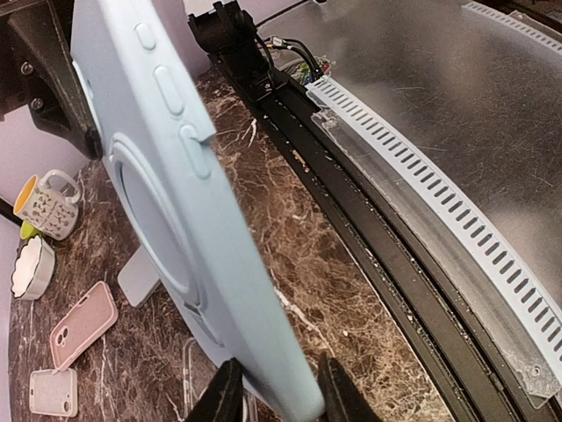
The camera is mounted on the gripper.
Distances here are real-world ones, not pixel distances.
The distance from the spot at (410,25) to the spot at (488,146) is 29.6cm.
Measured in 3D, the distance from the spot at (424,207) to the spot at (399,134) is 10.0cm.
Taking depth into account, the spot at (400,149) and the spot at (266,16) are 55.2cm apart.
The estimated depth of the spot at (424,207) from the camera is 26.6cm.
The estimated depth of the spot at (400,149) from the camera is 30.9cm.
